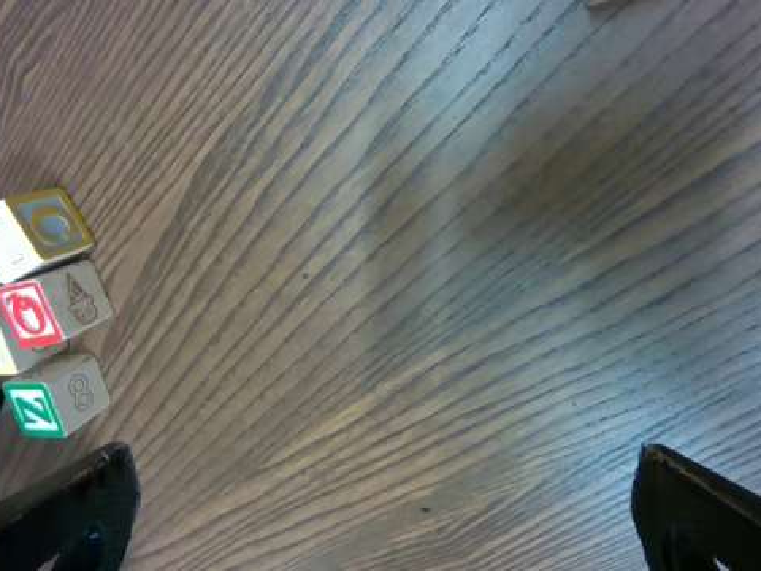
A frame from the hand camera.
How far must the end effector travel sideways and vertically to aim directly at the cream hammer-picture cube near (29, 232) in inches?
Left: 5.8 in; up: 0.1 in
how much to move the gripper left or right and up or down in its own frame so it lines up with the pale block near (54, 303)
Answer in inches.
Left: 5.7 in; down: 1.2 in
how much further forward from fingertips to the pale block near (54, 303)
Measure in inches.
5.0 in
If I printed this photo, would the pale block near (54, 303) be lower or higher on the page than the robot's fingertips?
Higher
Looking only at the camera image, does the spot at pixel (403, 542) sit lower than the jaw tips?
Yes
